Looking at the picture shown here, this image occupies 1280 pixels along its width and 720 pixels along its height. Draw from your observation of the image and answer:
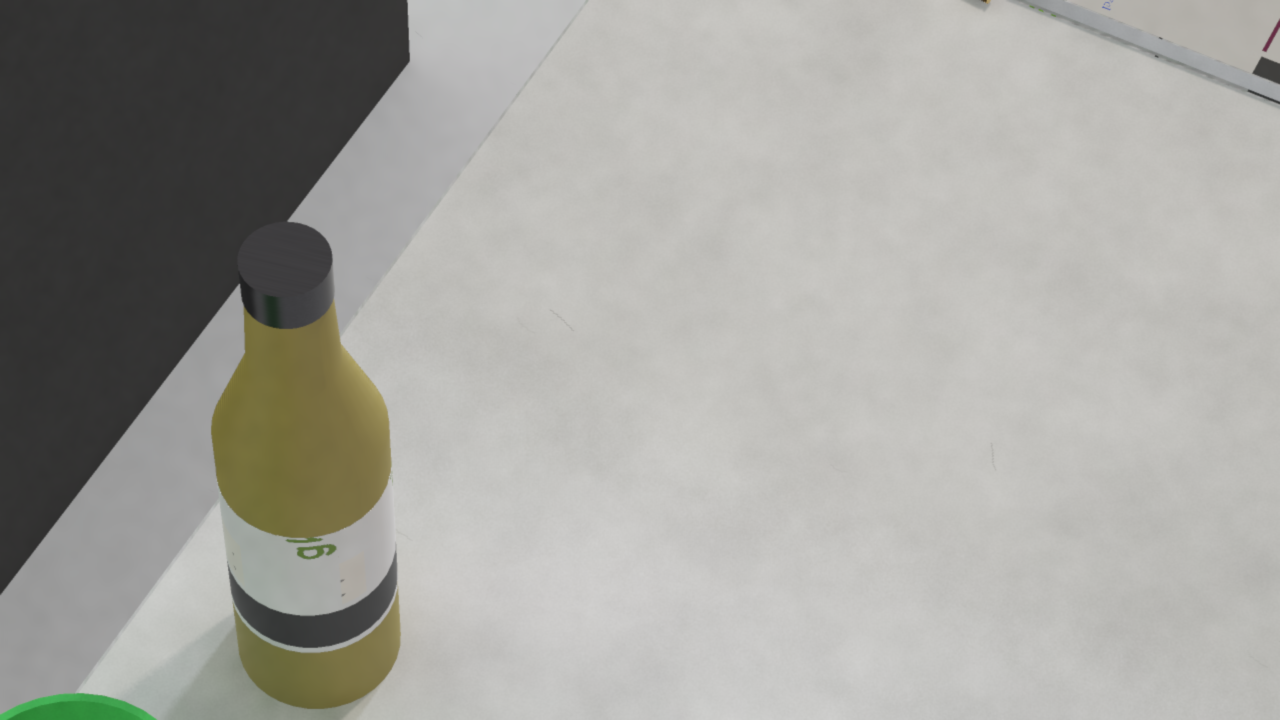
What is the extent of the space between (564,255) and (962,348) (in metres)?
0.16

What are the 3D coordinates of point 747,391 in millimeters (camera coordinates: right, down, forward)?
(42, 12, 1369)

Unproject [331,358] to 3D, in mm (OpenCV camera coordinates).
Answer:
(-100, 0, 1142)

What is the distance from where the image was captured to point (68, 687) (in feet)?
6.71

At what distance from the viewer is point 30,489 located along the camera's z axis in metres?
2.06

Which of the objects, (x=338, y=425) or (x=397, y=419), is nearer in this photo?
(x=338, y=425)

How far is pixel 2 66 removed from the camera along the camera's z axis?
5.926ft

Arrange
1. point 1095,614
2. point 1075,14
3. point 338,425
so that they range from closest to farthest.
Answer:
1. point 338,425
2. point 1095,614
3. point 1075,14

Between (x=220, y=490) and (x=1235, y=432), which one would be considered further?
(x=1235, y=432)

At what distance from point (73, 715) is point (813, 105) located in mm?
433

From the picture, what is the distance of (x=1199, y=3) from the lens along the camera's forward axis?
1.48m

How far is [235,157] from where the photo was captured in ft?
6.99

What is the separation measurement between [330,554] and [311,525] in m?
0.02

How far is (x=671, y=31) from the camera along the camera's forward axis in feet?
4.84

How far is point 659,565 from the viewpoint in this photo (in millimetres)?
1322

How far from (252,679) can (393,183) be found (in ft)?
3.31

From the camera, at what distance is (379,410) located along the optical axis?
1.18 meters

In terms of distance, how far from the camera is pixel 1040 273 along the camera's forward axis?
4.616ft

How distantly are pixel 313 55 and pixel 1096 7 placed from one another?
0.81 meters

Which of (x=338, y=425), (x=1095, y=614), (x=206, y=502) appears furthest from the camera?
(x=206, y=502)

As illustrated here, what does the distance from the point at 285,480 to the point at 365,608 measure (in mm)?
91

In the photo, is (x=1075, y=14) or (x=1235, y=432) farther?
(x=1075, y=14)

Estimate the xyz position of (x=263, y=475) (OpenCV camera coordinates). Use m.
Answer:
(-0.125, 0.038, 1.166)
